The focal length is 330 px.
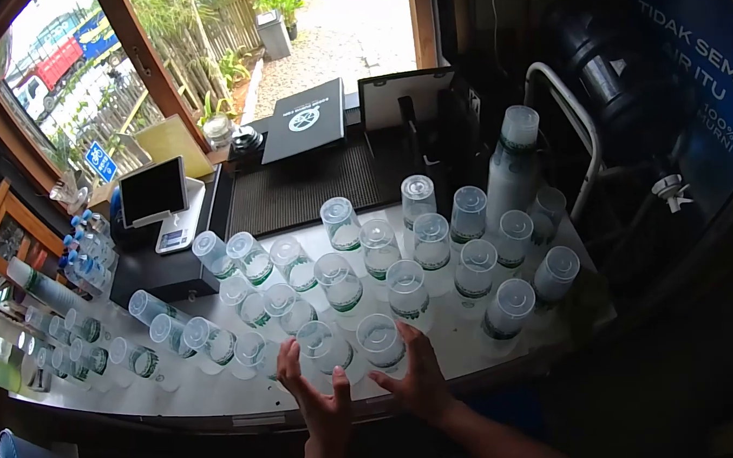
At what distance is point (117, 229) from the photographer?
2.449ft

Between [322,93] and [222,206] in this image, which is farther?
[322,93]

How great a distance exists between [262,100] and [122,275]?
3.033 metres

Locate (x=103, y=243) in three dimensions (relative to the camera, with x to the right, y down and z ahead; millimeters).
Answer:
(-744, 35, 726)

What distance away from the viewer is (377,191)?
0.867m

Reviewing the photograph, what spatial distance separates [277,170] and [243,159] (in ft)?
0.469

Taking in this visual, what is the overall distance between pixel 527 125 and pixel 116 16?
39.31 inches

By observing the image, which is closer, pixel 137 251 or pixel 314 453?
pixel 314 453

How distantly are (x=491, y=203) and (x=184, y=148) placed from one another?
0.751 meters

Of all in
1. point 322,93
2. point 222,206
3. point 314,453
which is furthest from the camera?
point 322,93

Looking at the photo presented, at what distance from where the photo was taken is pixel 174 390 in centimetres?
60.4

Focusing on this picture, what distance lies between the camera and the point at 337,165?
870 mm

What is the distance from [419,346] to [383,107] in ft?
1.736

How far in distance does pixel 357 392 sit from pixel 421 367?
15.9 cm

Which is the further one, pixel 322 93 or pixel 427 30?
pixel 322 93

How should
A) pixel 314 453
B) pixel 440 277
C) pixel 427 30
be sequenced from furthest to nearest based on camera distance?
pixel 427 30
pixel 440 277
pixel 314 453

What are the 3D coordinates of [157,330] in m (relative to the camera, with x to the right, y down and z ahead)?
(-0.383, 0.181, 0.502)

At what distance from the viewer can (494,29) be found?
2.142ft

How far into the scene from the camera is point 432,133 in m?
0.796

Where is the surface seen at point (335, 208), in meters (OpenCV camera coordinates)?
(-0.053, -0.035, 0.570)

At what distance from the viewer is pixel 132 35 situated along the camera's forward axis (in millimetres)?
602

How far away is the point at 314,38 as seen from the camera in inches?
162.41

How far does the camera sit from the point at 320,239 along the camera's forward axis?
2.321 ft
